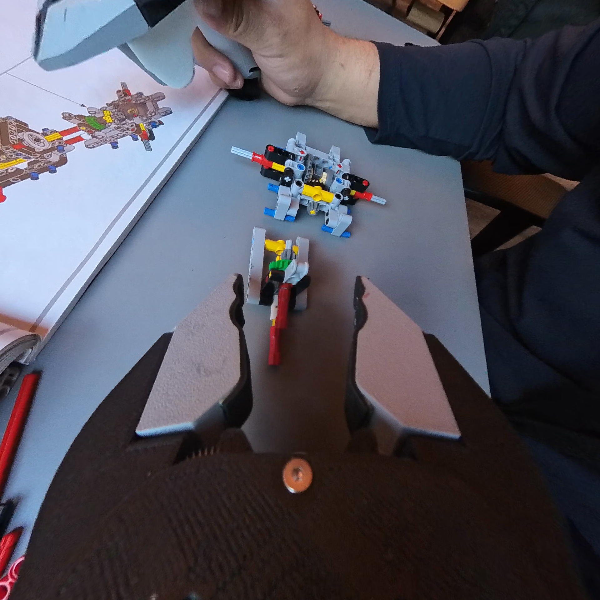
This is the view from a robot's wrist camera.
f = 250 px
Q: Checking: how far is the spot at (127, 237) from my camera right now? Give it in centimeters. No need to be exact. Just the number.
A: 16
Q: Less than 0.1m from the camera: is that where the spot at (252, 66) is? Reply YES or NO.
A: NO
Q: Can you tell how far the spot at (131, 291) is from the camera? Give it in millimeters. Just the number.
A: 150
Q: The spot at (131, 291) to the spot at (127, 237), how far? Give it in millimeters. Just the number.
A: 38
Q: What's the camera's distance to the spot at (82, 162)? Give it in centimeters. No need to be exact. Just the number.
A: 17
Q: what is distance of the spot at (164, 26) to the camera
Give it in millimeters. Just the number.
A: 150
